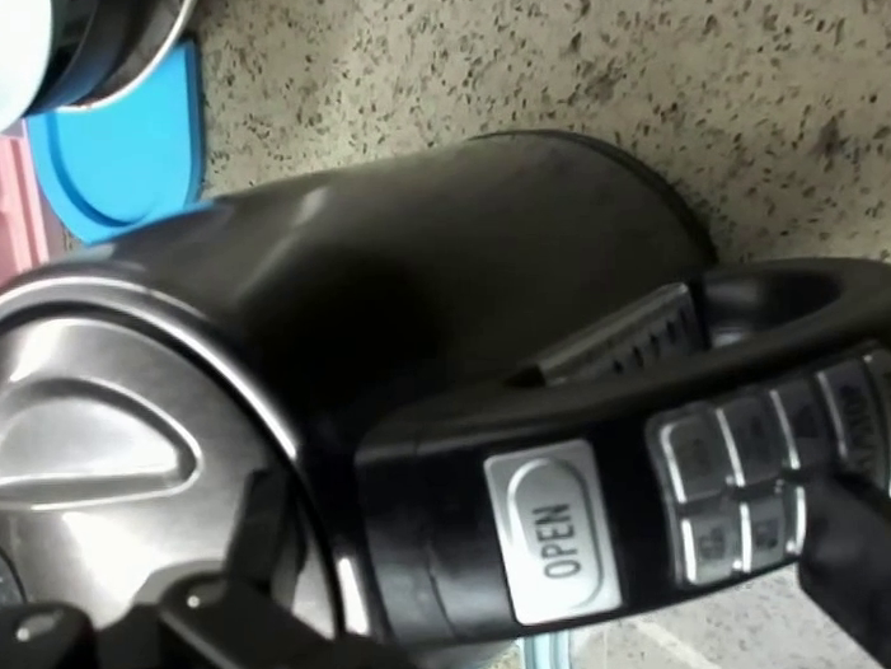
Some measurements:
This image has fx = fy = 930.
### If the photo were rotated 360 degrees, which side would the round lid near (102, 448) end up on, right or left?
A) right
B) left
B

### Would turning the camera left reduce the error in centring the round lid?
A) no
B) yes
B

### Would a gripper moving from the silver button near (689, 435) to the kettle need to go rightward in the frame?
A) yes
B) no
B

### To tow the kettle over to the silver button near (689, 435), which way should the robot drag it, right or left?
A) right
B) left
A

